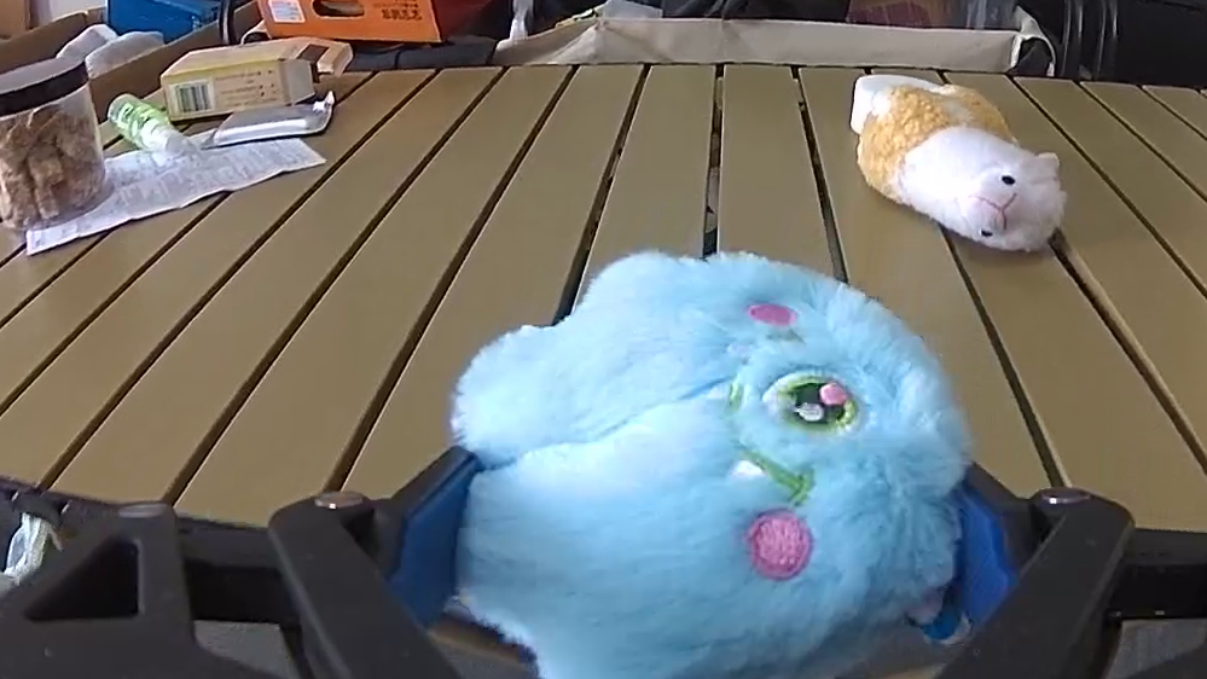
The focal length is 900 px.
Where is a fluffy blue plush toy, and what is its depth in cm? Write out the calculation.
Position in the image: (711, 453)
Opposite edges: (474, 471), (961, 487)
Size in pixels = √((961 − 474)² + (487 − 471)²) = 487 px
Physical size ≈ 7.0 cm
Depth = focal length × physical size / size in pixels = 900 × 7.0 / 487 = 12.9 cm
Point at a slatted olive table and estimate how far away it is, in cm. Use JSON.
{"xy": [421, 272], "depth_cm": 41.6}
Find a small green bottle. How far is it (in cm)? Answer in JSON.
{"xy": [143, 126], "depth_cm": 56.6}
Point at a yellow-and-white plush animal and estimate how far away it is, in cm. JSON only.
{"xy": [958, 157], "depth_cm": 43.0}
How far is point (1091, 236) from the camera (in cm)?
44.4
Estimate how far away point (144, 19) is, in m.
1.118
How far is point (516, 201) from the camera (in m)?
0.491
